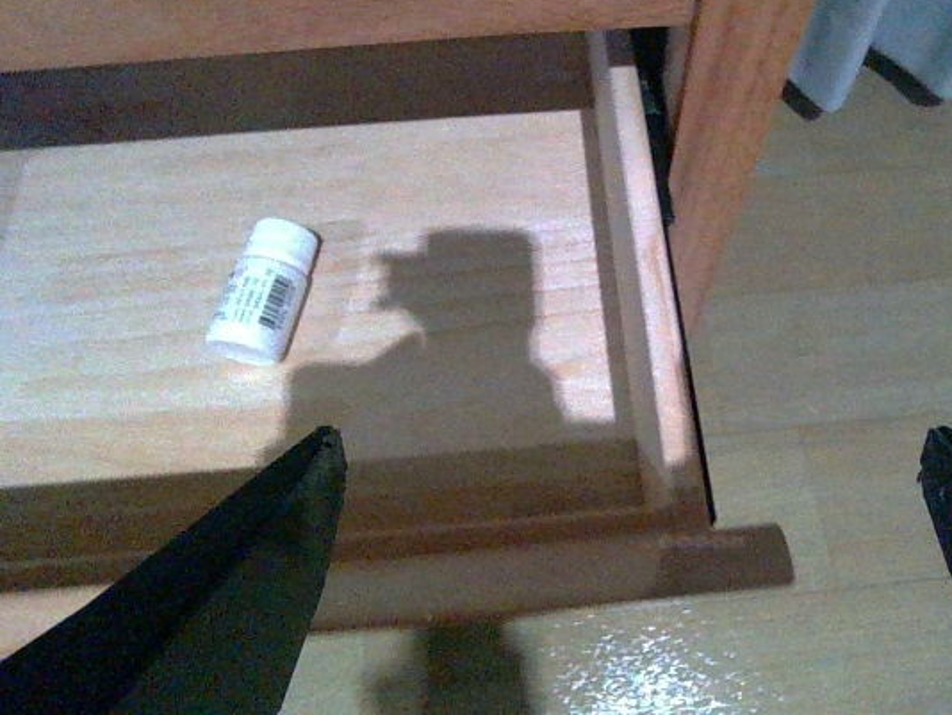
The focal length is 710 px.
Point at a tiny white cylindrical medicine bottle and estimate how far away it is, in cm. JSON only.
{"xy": [264, 289], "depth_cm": 28.3}
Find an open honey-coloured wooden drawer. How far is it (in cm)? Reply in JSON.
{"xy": [633, 307], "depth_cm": 25.0}
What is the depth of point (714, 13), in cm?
21.7
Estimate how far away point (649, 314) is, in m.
0.227
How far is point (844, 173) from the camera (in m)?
0.705
